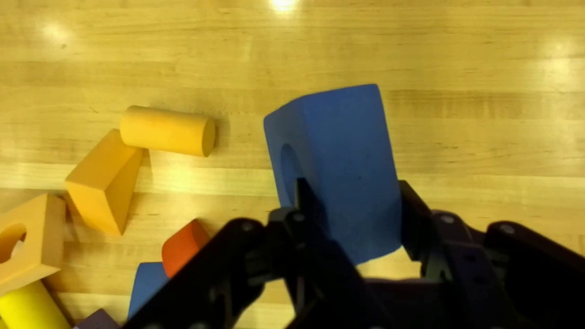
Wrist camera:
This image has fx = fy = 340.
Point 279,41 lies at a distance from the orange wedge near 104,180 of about 20 cm.
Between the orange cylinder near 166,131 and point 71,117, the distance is 12 cm.
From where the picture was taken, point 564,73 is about 31 cm away.
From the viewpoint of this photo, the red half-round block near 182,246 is 30 cm away.
